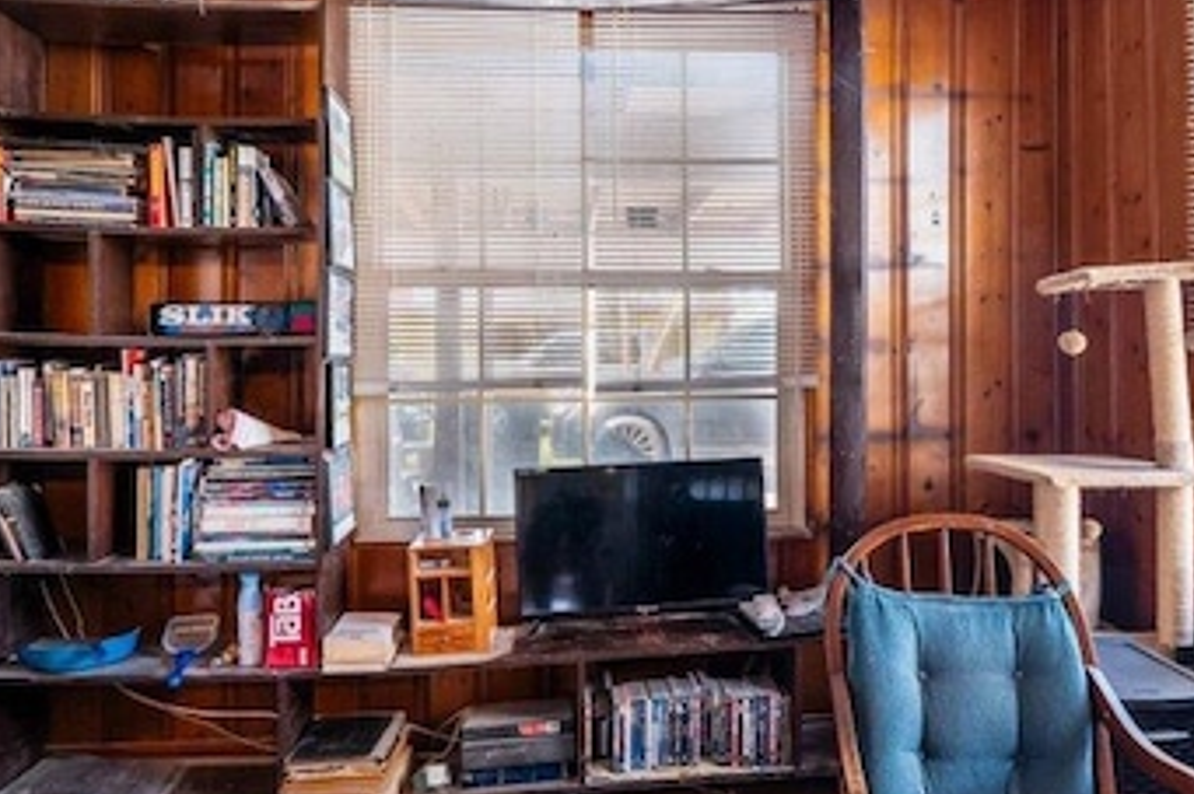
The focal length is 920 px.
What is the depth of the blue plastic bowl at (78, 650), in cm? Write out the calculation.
Endpoints: (17, 661), (138, 648)
Actual span: about 33.1 cm
Span in the image = sqrt((138 - 17)^2 + (661 - 648)^2) = 122 px
Distance = focal length * actual span / span in the image = 920 * 33.1 / 122 = 249.6 cm
